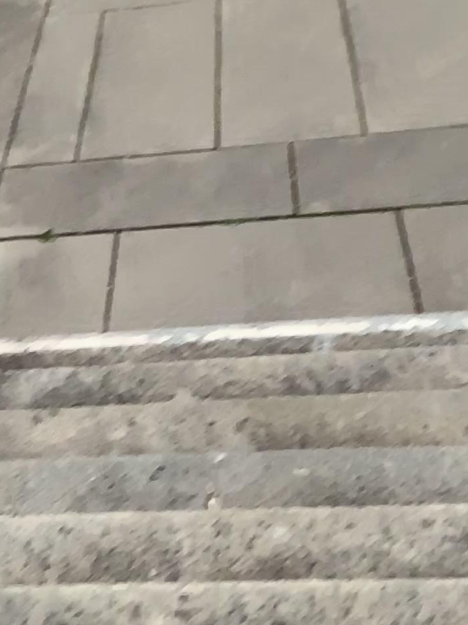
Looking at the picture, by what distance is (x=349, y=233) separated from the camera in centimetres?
476

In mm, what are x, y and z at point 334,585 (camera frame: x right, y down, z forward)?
(234, 645, 2568)

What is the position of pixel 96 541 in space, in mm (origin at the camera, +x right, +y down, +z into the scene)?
(-362, 599, 2781)

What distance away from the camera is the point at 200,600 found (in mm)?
2522

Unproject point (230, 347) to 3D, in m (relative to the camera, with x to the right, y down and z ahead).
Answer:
(-0.02, 0.14, 4.16)

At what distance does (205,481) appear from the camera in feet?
10.0

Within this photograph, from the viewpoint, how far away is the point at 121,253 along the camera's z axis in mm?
4829

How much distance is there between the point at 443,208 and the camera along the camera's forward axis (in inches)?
190

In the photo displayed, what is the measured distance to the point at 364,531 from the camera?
279cm

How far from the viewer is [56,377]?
158 inches

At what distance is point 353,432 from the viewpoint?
3.36m

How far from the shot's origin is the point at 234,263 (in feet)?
15.4
